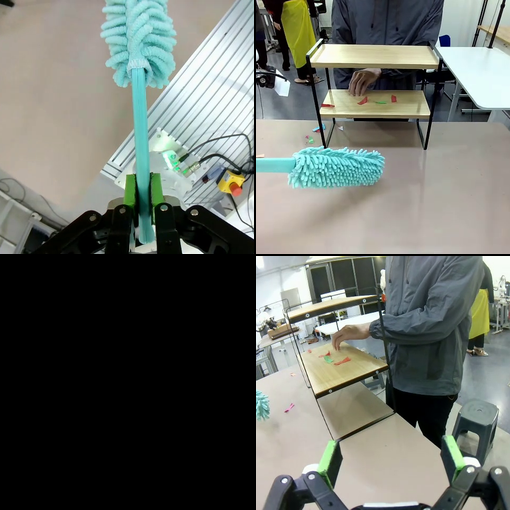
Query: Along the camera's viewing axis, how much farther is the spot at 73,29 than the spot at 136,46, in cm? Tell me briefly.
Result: Roughly 22 cm.
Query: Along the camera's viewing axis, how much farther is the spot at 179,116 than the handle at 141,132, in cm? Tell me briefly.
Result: Roughly 43 cm.
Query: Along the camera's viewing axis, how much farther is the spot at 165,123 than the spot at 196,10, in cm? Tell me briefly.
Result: Roughly 24 cm.
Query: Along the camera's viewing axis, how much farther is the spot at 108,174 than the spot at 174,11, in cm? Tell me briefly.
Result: Roughly 30 cm.
